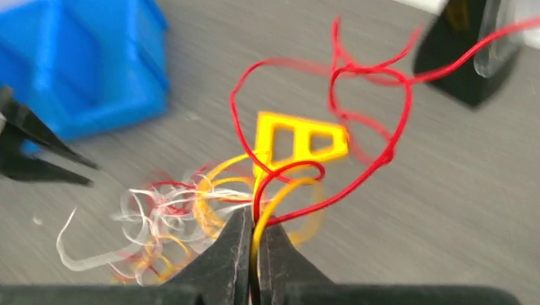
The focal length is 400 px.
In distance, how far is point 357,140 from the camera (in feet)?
1.707

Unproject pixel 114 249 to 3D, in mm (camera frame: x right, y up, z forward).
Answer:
(-219, -136, 542)

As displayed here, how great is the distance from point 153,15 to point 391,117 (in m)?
0.423

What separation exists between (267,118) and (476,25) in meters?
0.270

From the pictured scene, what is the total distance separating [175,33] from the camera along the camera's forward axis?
688 millimetres

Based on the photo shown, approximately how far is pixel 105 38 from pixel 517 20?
64.1 cm

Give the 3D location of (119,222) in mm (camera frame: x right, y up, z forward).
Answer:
(-217, -101, 558)

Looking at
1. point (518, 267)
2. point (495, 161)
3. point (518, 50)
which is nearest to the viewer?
point (518, 267)

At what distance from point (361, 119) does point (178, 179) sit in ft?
0.878

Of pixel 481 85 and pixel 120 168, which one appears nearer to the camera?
pixel 481 85

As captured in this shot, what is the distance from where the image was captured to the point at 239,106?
59.0cm

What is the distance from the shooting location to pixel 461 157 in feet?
1.568

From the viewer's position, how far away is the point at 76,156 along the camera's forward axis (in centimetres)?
42.5

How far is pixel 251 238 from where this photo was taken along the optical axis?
112mm

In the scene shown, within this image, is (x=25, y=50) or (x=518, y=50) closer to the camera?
(x=518, y=50)

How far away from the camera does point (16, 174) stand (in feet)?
1.188

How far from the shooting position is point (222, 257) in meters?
0.096
